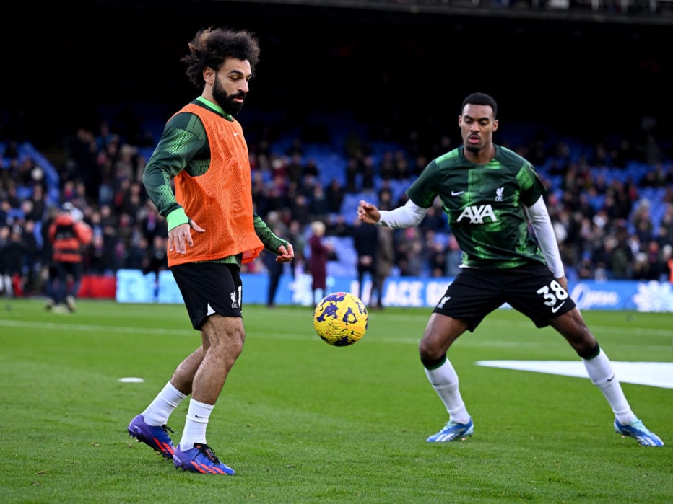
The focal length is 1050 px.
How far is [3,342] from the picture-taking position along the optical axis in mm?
14552

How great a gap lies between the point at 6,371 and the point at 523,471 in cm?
669

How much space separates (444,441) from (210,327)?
88.4 inches

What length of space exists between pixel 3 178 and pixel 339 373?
864 inches

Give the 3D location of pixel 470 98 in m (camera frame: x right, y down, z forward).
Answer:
(0.96, -1.11, 7.54)

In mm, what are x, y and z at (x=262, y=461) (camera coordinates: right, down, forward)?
(-449, 1275, 6361)

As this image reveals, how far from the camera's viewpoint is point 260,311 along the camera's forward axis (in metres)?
25.2

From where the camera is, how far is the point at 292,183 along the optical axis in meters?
34.6

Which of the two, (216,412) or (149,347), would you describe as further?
(149,347)

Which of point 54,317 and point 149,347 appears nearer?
point 149,347

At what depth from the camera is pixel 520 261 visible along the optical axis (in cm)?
760

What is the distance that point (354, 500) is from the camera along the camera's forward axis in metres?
5.20

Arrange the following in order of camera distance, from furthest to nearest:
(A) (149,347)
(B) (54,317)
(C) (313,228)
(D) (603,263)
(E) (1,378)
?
(D) (603,263) > (C) (313,228) > (B) (54,317) > (A) (149,347) > (E) (1,378)

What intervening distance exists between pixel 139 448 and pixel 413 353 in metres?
8.16

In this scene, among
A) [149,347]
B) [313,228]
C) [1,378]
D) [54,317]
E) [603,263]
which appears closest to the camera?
[1,378]

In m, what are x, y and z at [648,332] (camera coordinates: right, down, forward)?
(6.14, 1.59, 20.64)

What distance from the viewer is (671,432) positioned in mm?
7860

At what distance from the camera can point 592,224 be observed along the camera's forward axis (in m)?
35.8

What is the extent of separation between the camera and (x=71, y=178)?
3208 cm

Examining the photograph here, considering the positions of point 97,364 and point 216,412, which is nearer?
point 216,412

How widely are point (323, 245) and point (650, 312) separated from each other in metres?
11.4

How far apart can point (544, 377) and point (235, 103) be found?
660 cm

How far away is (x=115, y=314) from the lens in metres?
22.9
